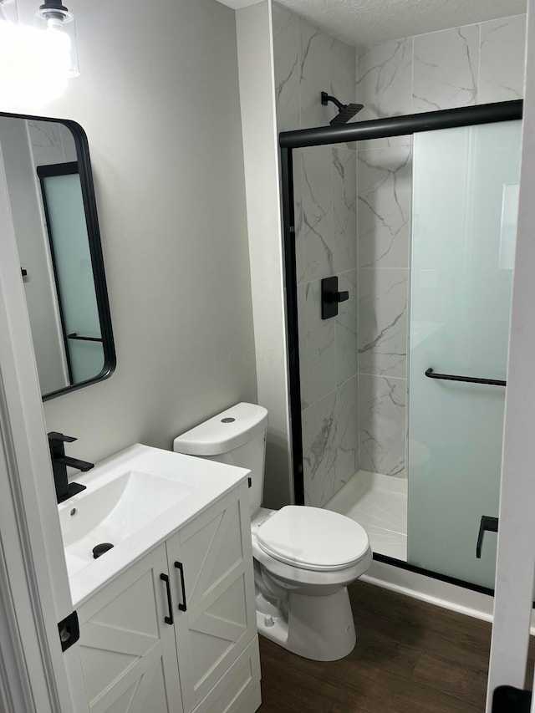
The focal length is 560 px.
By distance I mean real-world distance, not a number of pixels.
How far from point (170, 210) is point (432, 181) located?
38.5 inches

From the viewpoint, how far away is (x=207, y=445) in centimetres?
210

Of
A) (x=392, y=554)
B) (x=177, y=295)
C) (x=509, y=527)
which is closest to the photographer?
(x=509, y=527)

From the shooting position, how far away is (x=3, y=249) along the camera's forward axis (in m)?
0.83

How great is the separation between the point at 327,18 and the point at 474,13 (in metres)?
0.64

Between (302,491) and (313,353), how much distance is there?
2.22ft

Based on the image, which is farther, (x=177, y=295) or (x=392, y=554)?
(x=392, y=554)

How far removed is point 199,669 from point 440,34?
2825 millimetres

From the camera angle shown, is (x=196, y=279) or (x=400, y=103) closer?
(x=196, y=279)

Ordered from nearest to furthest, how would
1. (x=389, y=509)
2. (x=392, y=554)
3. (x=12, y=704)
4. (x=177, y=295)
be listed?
(x=12, y=704) < (x=177, y=295) < (x=392, y=554) < (x=389, y=509)

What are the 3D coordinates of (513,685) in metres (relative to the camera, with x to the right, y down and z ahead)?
(0.21, 0.28, 0.48)

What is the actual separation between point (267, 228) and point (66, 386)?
1163 mm

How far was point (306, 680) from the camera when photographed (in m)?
2.06

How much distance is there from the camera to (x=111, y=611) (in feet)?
4.35

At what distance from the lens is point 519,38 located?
2.49 m

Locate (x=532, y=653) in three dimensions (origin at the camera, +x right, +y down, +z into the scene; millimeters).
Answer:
(270, 303, 574)

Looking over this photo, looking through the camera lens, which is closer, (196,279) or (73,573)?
(73,573)

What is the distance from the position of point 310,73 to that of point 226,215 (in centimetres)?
78

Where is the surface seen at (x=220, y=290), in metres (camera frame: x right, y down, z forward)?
(-0.20, -0.28, 2.38)

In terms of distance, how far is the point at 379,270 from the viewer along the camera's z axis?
3098 mm

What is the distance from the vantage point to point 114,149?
1.83 meters

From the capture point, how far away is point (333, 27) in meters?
2.55

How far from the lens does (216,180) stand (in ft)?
7.56
